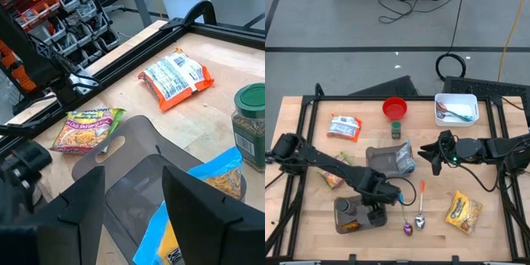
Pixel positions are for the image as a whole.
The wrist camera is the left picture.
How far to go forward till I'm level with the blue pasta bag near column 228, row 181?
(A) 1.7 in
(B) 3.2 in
(B)
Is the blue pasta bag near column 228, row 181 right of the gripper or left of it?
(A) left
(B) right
(B)
